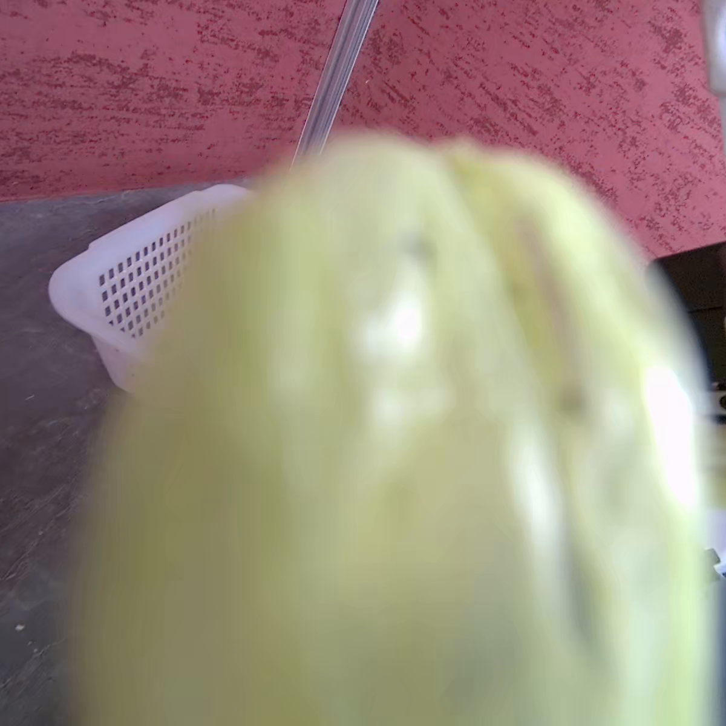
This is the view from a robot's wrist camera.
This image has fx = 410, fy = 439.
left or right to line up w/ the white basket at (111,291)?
left
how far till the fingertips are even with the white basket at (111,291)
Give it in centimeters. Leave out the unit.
25.7
